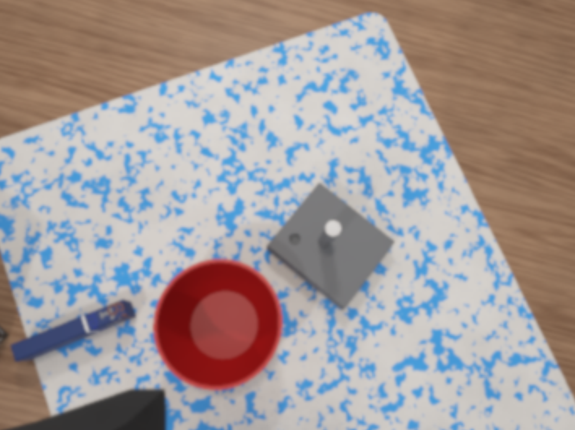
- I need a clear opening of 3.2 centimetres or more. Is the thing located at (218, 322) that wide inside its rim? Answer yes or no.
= Yes
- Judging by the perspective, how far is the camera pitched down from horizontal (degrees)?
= 78
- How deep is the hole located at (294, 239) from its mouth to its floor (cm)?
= 0.4
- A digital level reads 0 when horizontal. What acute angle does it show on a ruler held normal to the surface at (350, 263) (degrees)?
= 90
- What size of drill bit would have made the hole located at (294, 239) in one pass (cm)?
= 0.8
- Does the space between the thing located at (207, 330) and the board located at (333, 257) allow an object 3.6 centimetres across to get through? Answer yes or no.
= No
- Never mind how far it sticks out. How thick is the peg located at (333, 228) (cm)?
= 0.9
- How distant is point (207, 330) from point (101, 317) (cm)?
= 6.3
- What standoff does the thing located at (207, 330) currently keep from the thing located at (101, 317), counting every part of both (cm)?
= 2.3
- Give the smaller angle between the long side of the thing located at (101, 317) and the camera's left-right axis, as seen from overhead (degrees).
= 22
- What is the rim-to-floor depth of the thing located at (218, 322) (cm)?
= 5.3
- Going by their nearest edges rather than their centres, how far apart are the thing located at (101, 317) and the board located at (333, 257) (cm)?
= 9.0
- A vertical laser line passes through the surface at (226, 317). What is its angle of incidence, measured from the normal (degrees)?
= 0
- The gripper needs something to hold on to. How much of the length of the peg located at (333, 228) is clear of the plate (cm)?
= 4.5
